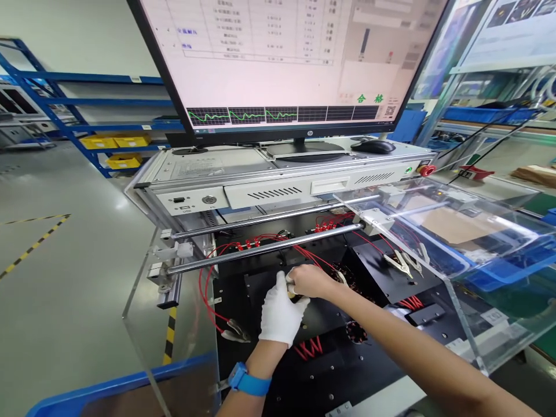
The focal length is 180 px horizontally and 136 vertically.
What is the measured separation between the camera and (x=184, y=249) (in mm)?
306

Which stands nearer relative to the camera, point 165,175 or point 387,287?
point 165,175

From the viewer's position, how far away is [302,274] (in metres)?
0.337

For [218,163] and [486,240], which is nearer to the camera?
[218,163]

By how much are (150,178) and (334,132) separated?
41.8 centimetres

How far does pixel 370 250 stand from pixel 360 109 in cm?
47.5

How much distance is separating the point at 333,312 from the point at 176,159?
0.576 metres

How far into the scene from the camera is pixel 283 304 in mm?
329

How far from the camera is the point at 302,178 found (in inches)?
14.18

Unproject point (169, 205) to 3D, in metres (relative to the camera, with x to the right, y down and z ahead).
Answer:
(-0.187, -0.007, 0.340)

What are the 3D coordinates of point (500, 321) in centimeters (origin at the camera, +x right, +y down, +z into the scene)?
(56.4, 38.1, 39.6)

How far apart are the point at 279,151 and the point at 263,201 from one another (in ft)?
0.617

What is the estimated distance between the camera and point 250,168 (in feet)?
1.216

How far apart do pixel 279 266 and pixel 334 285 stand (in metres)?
0.299

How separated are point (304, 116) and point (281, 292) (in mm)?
480

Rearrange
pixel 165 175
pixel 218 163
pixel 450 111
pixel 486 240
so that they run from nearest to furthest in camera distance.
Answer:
pixel 165 175
pixel 218 163
pixel 486 240
pixel 450 111

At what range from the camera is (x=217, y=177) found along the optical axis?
1.113 feet

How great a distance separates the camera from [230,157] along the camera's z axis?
1.464 ft

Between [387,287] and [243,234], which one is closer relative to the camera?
[387,287]

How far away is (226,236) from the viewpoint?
74.5cm

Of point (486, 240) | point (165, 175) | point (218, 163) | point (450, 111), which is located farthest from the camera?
point (450, 111)

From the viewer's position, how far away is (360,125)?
43.7 centimetres

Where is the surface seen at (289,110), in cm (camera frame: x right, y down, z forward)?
(2.5, -26.3, 37.6)
